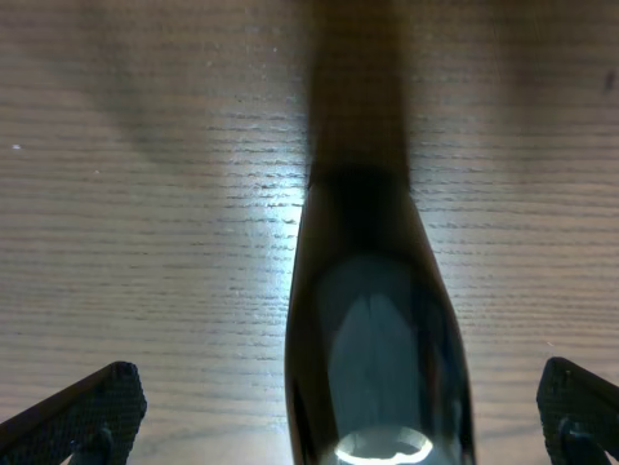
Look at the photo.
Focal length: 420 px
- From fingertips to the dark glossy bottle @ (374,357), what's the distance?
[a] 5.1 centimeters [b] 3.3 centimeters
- b
